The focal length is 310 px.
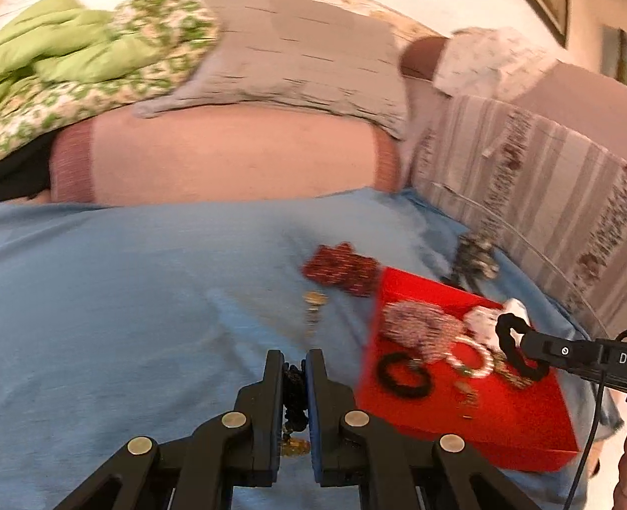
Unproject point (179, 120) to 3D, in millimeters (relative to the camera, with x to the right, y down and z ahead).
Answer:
(-249, -261, 502)

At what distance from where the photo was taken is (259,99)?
57.0 cm

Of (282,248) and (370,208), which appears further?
(370,208)

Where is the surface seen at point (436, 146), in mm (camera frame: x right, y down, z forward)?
(313, -279, 703)

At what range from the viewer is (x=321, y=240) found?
0.486 metres

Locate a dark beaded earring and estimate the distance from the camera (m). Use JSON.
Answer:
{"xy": [295, 405], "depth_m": 0.100}

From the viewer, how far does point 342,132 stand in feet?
2.228

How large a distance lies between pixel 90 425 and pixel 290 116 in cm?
63.7

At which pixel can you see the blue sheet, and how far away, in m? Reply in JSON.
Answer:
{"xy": [74, 296], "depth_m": 0.265}

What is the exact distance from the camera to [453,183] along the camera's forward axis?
67.5 cm

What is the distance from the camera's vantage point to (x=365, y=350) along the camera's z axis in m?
0.306

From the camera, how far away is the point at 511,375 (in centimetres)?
27.7

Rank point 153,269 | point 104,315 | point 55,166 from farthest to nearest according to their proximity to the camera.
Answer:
1. point 55,166
2. point 153,269
3. point 104,315

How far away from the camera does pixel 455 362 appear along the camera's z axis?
29.0 centimetres

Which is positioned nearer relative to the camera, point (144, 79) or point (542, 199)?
point (144, 79)

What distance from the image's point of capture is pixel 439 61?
27.05 inches

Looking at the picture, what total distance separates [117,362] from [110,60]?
51.5 centimetres

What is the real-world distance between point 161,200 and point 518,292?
685mm

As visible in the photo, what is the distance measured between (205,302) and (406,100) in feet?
2.457
